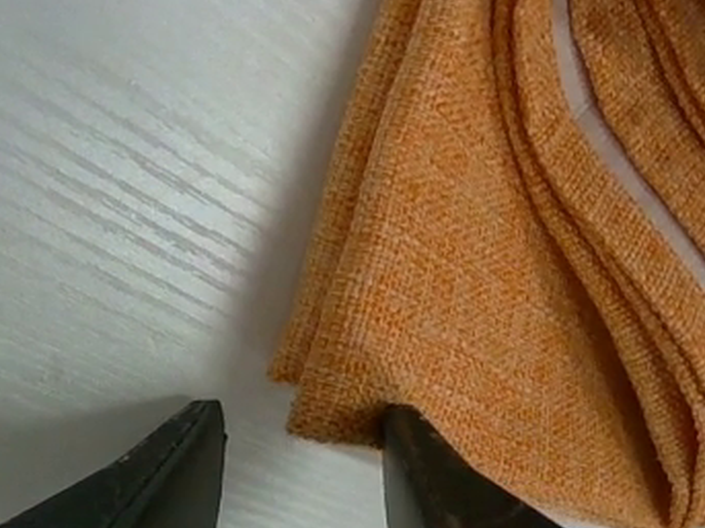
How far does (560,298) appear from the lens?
18.1 cm

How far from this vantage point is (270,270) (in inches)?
6.10

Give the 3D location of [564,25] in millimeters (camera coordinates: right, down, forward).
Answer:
(44, -50, 173)

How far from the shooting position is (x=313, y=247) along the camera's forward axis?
155 millimetres

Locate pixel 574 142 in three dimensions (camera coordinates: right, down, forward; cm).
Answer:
(4.7, -2.5, 17.4)

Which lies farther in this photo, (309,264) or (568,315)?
(568,315)

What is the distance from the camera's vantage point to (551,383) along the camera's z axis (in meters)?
0.18

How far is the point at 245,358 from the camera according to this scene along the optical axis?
15.3cm

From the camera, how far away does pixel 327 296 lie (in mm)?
149

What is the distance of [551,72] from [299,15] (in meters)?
0.05

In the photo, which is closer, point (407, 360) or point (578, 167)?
point (407, 360)

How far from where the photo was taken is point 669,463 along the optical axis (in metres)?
0.18

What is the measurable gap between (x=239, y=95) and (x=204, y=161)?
1.4 cm

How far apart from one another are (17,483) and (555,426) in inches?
4.40

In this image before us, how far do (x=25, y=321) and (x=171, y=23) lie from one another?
0.186 ft

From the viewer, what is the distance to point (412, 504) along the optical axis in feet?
0.34

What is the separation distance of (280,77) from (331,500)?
86 mm

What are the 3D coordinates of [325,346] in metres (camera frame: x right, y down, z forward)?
(-0.005, 0.015, 0.145)

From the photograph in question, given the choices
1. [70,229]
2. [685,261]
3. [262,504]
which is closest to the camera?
[70,229]

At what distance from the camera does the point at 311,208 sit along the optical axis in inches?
6.27

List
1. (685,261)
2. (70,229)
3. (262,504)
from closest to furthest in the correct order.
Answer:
(70,229) → (262,504) → (685,261)

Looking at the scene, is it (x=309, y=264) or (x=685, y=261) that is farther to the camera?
(x=685, y=261)

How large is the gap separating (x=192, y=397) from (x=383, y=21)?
0.08m
